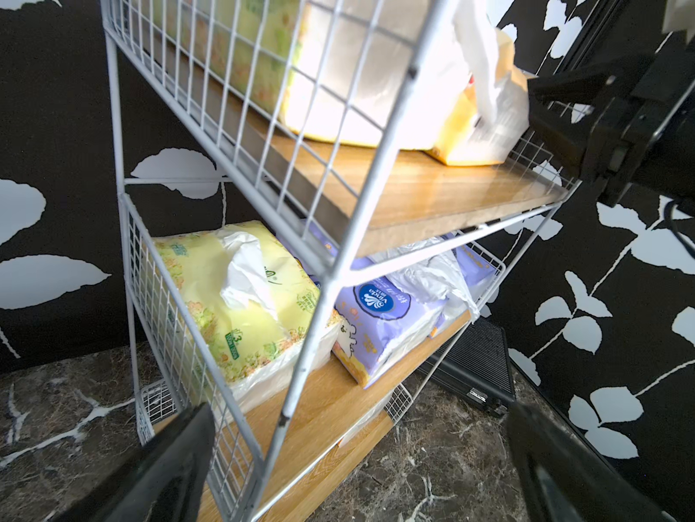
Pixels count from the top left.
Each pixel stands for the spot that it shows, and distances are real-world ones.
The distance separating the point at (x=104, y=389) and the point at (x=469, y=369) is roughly 57 cm.
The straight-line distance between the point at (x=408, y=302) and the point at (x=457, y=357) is 41 cm.
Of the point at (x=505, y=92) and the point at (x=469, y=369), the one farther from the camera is the point at (x=469, y=369).
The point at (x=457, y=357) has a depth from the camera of 56 cm.
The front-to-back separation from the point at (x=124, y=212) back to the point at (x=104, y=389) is 19 cm.
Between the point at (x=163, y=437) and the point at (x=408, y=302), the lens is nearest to the point at (x=163, y=437).
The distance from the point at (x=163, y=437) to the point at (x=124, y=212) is 19 cm.
